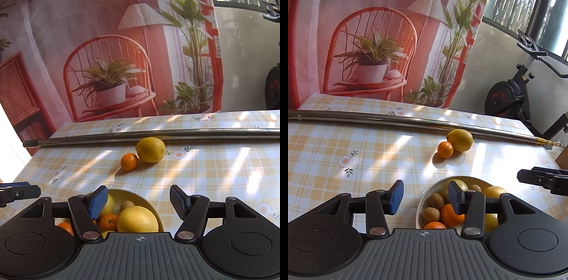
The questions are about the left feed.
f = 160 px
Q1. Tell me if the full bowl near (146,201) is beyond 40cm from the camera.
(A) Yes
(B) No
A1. (B) No

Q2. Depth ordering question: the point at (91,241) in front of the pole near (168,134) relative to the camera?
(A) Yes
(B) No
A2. (A) Yes

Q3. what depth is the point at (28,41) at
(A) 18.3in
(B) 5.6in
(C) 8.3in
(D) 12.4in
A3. (A) 18.3in

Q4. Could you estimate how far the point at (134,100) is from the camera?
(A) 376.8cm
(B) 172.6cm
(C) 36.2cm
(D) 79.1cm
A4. (D) 79.1cm

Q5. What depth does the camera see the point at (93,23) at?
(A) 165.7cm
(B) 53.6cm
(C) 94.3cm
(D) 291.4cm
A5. (B) 53.6cm

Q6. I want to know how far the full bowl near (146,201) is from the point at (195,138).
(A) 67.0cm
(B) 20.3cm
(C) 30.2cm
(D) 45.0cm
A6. (B) 20.3cm

